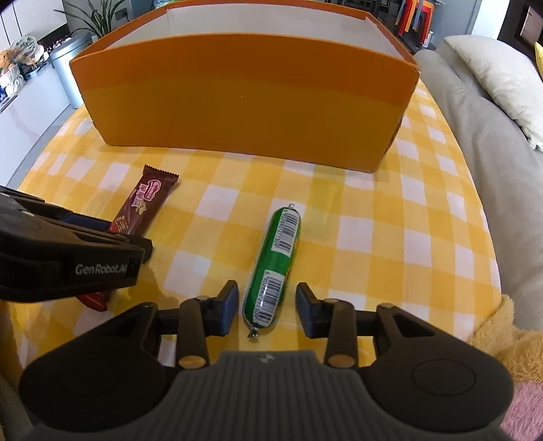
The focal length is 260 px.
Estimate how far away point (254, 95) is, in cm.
16.9
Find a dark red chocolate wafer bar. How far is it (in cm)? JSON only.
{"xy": [136, 213], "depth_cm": 17.2}
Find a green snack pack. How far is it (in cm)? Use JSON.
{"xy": [264, 296], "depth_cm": 14.3}
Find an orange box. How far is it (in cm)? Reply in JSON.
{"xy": [298, 80], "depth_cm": 15.3}
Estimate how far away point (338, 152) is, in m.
0.204
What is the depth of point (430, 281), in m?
0.165
